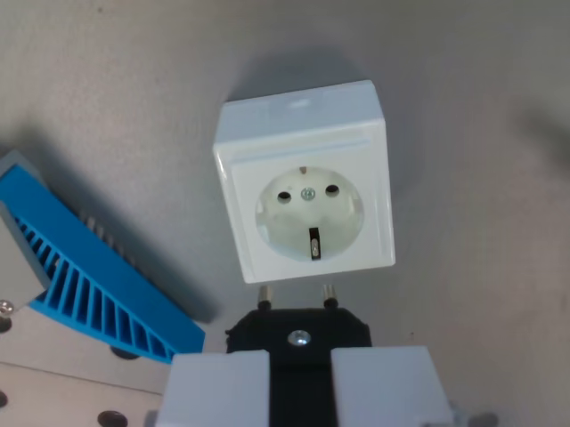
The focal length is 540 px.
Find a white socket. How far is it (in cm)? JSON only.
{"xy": [301, 156], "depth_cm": 18.6}
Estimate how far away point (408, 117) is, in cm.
23.2
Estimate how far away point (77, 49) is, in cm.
21.9
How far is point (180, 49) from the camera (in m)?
0.218
